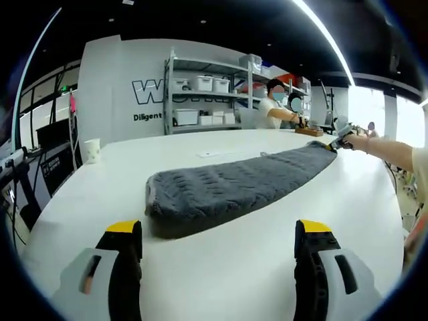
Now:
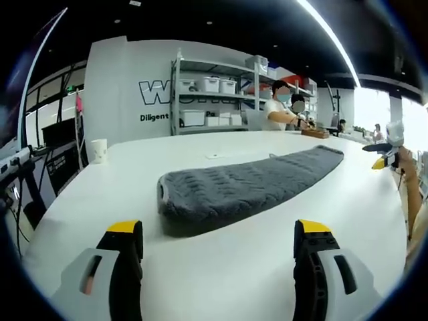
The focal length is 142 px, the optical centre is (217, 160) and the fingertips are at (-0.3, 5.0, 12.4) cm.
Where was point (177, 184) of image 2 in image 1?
[166, 184]
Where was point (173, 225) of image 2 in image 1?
[162, 226]
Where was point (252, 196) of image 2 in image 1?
[241, 196]
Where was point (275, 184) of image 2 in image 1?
[266, 183]
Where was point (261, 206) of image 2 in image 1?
[251, 206]
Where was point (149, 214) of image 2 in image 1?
[139, 215]
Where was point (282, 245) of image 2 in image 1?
[279, 245]
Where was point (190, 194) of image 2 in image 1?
[179, 195]
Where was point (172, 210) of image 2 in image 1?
[158, 212]
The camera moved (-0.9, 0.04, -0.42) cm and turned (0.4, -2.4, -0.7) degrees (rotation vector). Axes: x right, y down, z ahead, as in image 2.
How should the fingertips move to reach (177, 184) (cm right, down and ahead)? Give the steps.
Match in image 1: (166, 184)
Lens distortion: small
Without the rotation = (166, 184) rotated by (-0.4, 2.4, 0.7) degrees = (172, 184)
Parallax in x = 172 - 177 = -5 px, too small to triangulate
Depth by eye ≈ 25.4 cm
Right of the camera ≈ -7.3 cm
Down from the camera ≈ 4.5 cm
Offset = (right, down, depth) - fingertips = (-7.3, 4.5, 25.4) - (-0.3, 5.0, 12.4) = (-7.0, -0.5, 13.0) cm
Would closing now pinch that exact spot? no
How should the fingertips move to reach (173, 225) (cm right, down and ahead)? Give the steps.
Match in image 1: (162, 226)
Lens distortion: too large to triangulate
Depth by eye ≈ 16.9 cm
Right of the camera ≈ -5.8 cm
Down from the camera ≈ 8.7 cm
Offset = (right, down, depth) - fingertips = (-5.8, 8.7, 16.9) - (-0.3, 5.0, 12.4) = (-5.5, 3.7, 4.5) cm
Would closing now pinch that exact spot? no
